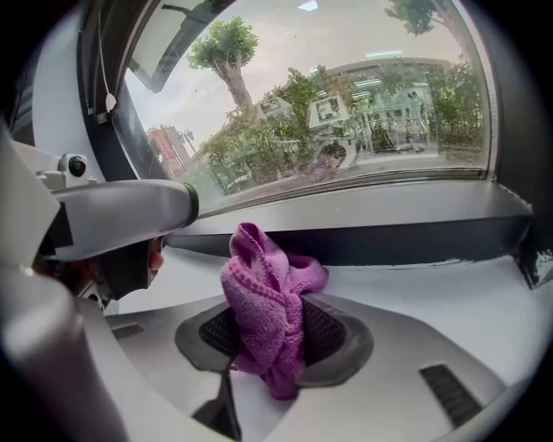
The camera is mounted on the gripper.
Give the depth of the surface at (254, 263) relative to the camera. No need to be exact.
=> 4 inches.
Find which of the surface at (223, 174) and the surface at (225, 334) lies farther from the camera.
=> The surface at (223, 174).
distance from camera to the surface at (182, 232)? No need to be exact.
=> 11 inches.
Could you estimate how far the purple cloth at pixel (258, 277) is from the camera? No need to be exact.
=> 3 inches.
